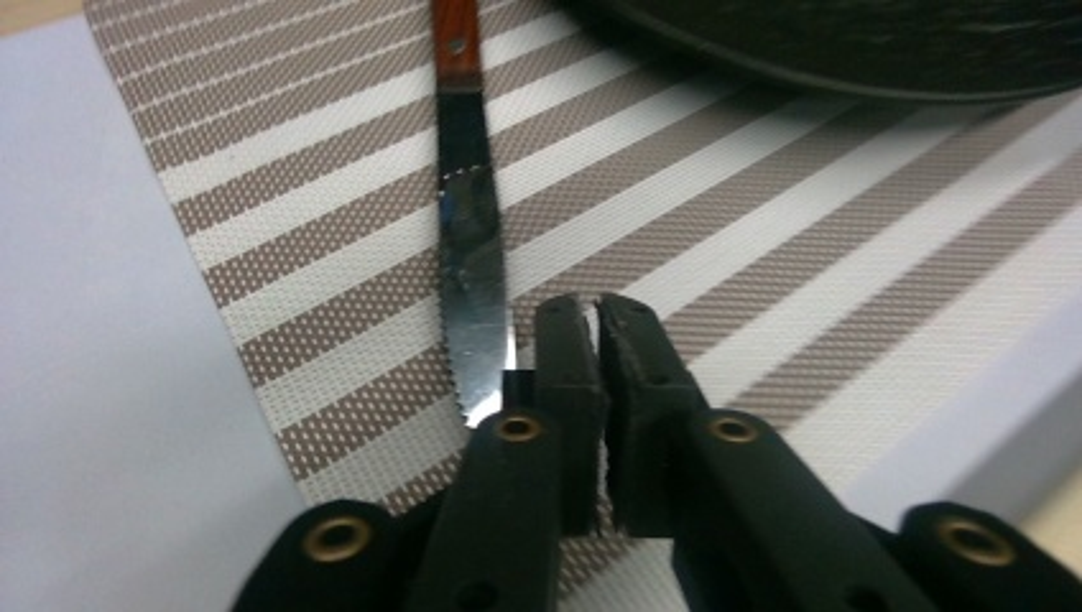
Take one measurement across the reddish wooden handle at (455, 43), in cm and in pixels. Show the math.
Real size ≈ 1.2 cm
Endpoints: (434, 45), (477, 43)
Size in pixels = √((477 − 434)² + (45 − 43)²) = 43 px
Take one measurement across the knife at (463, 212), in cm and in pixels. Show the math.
Real size ≈ 1.4 cm
Endpoints: (440, 215), (498, 209)
Size in pixels = √((498 − 440)² + (215 − 209)²) = 58 px
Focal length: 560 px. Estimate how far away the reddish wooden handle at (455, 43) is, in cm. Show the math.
Distance from the camera = focal length × real size / size in pixels = 560 × 1.2 / 43 = 15.6 cm
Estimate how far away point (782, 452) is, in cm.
6.6
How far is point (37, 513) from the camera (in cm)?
10.3
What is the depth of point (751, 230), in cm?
13.8
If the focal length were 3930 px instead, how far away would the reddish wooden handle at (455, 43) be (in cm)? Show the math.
Distance from the camera = focal length × real size / size in pixels = 3930 × 1.2 / 43 = 109.7 cm
